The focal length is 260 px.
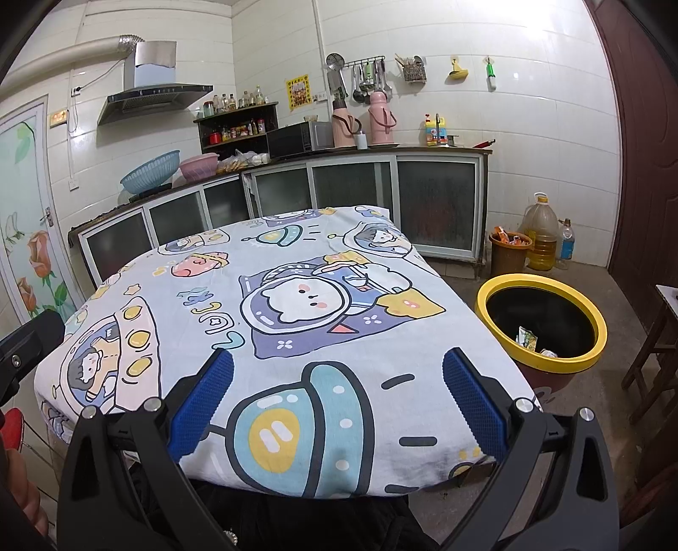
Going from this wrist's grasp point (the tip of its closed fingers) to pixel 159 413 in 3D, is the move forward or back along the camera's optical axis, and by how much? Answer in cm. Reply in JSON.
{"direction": "back", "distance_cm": 7.1}

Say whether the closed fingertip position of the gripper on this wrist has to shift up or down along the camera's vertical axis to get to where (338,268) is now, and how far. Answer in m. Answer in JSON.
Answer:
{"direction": "up", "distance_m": 0.050}

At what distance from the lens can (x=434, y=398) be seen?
7.75 inches

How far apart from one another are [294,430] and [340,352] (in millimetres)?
101

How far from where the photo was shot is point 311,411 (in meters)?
0.202

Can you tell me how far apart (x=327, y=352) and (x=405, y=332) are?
9.0 cm

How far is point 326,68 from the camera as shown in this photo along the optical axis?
1682mm

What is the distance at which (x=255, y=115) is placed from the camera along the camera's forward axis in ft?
7.172

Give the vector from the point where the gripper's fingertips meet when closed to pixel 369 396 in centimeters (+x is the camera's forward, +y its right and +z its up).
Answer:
(8.1, 2.6, -7.0)

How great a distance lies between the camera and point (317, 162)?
1.553 meters

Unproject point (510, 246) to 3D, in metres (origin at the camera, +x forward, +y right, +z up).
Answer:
(1.162, 0.908, 0.156)

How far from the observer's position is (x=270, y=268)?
1.642ft

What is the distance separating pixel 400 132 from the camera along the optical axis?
1.705 metres

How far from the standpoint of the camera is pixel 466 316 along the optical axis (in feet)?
0.988

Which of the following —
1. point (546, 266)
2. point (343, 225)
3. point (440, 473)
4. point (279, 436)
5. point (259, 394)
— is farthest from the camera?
point (546, 266)

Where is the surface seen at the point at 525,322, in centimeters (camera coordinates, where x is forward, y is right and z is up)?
(46.1, 41.2, -10.5)

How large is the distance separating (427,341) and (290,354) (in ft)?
0.494

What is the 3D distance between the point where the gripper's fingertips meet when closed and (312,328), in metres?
0.194

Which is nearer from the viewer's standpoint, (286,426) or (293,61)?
(286,426)

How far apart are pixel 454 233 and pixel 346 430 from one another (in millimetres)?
1384

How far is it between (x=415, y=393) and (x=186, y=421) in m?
0.190

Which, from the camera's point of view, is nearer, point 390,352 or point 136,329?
point 390,352

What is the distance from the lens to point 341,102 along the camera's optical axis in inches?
65.03

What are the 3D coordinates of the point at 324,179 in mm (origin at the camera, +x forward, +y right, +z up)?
(1595, -95, 612)

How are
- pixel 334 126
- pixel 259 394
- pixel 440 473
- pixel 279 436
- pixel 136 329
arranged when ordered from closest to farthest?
pixel 440 473, pixel 279 436, pixel 259 394, pixel 136 329, pixel 334 126

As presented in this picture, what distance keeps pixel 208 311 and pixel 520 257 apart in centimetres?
145.4
